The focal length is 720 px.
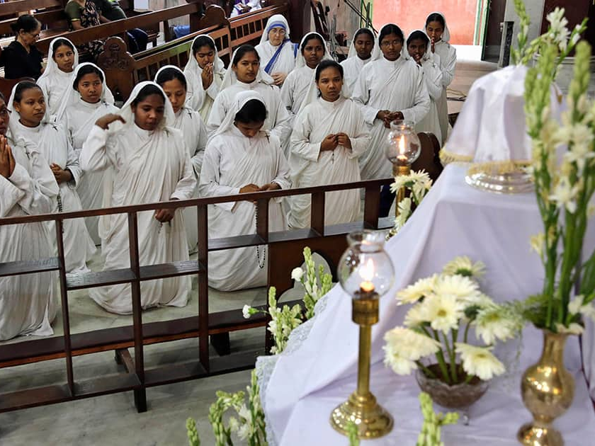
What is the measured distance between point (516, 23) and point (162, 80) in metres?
11.5

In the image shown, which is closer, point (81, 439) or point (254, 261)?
point (81, 439)

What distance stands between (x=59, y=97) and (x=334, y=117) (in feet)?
7.67

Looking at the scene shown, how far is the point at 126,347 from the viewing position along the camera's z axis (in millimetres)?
3853

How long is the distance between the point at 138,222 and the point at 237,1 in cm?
1027

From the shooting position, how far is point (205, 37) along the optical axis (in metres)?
6.89

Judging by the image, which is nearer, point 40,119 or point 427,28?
point 40,119

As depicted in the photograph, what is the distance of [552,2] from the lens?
43.7 ft

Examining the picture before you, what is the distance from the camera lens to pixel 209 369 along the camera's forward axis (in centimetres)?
382

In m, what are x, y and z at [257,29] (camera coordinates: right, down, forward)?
(-0.58, -2.79, 10.43)

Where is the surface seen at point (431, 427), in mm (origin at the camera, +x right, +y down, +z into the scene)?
(281, 429, 1525)

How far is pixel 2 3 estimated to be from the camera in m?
8.87

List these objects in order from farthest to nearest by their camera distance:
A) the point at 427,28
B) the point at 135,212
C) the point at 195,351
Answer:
the point at 427,28
the point at 195,351
the point at 135,212

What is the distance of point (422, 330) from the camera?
1709mm

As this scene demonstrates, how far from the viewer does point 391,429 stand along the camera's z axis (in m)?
1.75

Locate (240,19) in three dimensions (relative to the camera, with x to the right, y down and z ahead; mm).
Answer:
(-758, -2707, 9601)

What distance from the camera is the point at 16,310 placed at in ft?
14.5

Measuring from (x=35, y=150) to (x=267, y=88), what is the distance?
2.59 m

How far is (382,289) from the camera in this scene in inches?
63.0

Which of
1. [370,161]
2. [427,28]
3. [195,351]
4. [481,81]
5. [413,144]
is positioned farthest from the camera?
[427,28]

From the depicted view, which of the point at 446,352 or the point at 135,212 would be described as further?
the point at 135,212

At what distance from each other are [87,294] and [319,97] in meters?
2.41

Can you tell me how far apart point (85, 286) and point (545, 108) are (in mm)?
2579
